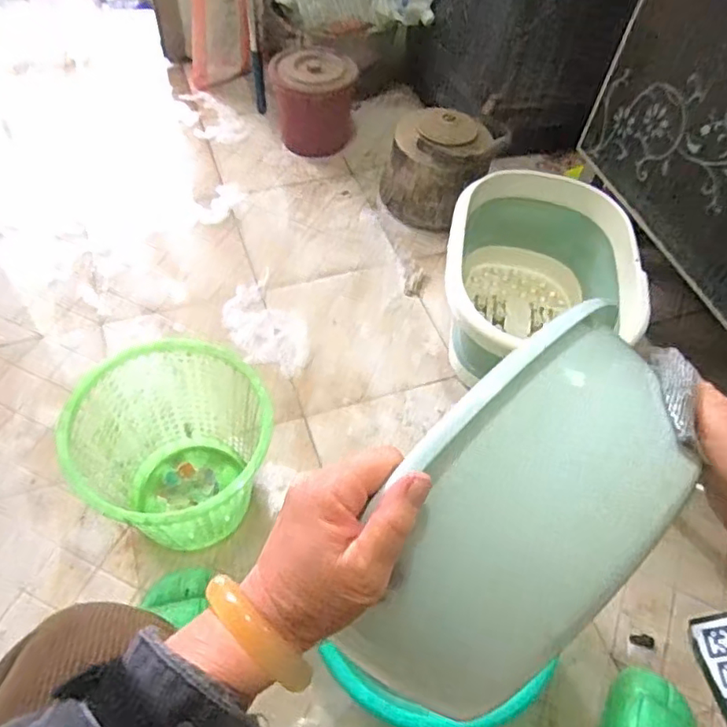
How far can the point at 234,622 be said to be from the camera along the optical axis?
0.299 metres

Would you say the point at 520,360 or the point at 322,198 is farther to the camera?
the point at 322,198

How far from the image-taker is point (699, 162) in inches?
38.03

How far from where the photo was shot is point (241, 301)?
1210mm

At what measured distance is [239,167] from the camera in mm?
1467

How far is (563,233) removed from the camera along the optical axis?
119.9 centimetres

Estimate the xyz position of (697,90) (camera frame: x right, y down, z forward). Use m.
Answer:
(0.529, -0.431, 0.942)

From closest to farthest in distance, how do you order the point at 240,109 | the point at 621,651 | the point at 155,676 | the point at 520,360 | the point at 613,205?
the point at 155,676 < the point at 520,360 < the point at 621,651 < the point at 613,205 < the point at 240,109

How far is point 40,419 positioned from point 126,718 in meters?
0.862

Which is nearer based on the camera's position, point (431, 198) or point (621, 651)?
point (621, 651)

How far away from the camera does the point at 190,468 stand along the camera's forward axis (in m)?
0.985

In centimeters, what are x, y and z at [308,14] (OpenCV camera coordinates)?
(-15.0, -95.5, 162.9)

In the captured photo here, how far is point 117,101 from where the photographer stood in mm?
1617

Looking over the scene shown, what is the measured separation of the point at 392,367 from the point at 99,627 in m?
0.812

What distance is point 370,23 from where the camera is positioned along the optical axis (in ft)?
5.247

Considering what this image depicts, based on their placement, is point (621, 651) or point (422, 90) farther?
point (422, 90)

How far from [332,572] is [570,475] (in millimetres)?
151

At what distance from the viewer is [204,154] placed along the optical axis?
1489 millimetres

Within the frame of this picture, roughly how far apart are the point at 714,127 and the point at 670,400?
0.768 meters

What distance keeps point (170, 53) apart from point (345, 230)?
2.695 ft

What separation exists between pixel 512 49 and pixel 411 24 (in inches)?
13.64

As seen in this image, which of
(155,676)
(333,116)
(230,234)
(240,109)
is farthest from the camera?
(240,109)

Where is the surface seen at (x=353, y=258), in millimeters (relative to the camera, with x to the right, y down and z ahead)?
(-22, -232, 1318)
